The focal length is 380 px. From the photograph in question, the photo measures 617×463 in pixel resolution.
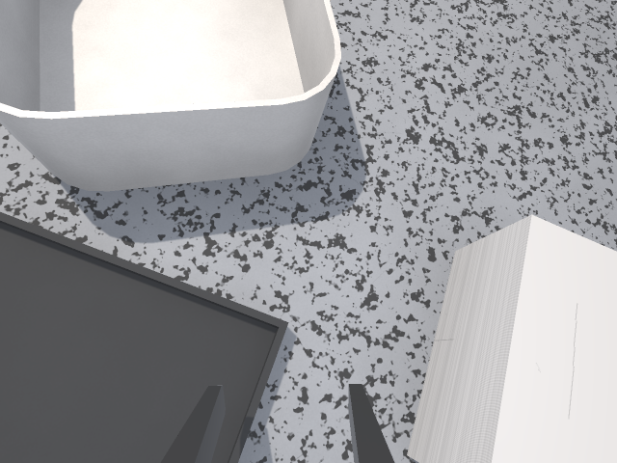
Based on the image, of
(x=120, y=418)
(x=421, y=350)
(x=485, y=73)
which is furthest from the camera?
(x=485, y=73)

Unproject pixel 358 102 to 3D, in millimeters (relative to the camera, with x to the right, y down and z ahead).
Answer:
(25, -65, 192)

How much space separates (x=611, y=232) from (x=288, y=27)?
197 mm

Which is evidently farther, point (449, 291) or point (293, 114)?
point (449, 291)

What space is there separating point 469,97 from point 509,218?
0.070 m

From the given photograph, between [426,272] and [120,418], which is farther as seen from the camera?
[426,272]

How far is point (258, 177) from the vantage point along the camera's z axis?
169mm

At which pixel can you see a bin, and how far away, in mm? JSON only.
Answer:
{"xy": [161, 71], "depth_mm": 173}

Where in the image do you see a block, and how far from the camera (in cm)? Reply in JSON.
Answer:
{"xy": [523, 353], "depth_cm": 11.4}

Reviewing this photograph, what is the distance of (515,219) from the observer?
18.7cm

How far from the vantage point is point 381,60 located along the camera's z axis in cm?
20.3

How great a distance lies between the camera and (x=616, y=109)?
22.3 centimetres

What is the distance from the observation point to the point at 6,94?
132 millimetres

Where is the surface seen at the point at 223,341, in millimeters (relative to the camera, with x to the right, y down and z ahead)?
(-32, 42, 143)

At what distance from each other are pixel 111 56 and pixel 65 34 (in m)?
0.023

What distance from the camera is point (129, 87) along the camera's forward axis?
0.168 m

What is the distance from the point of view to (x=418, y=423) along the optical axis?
0.145 metres

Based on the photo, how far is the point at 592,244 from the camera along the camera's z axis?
0.130 m

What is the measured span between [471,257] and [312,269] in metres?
0.067
